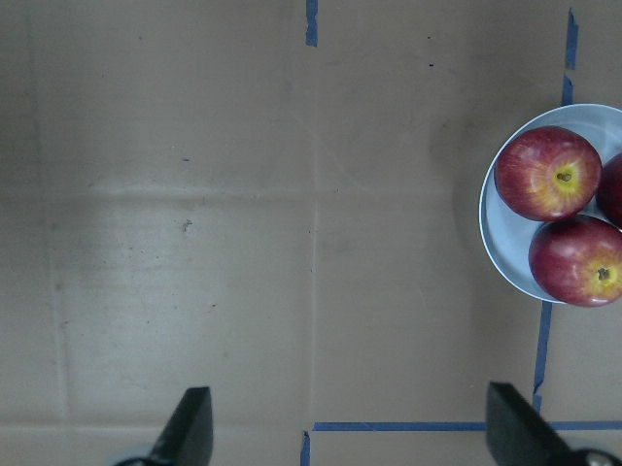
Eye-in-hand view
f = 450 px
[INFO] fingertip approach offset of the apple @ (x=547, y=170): 20 centimeters
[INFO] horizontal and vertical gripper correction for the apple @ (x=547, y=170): 17 centimeters right, then 9 centimeters up
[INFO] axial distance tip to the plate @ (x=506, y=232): 26 centimeters
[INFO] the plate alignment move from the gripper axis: 17 centimeters right, then 3 centimeters up
